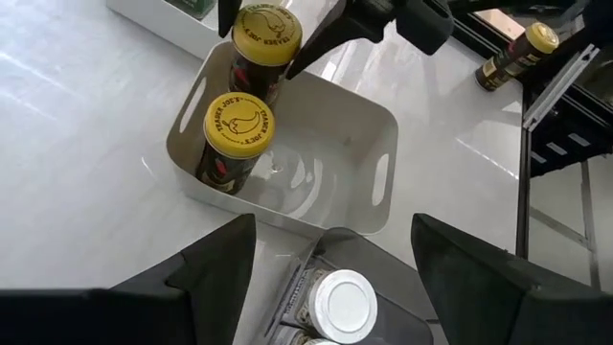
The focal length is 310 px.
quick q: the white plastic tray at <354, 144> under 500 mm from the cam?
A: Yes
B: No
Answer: A
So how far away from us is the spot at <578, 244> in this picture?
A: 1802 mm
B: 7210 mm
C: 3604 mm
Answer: A
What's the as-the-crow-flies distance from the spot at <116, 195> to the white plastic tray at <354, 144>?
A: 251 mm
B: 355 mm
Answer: A
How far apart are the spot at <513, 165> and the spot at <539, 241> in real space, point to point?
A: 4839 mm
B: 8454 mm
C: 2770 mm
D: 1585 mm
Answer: D
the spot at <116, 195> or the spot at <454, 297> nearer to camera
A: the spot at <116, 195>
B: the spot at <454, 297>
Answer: B
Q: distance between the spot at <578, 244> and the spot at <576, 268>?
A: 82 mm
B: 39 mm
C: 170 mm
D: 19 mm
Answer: C
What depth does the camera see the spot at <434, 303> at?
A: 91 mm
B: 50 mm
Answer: A
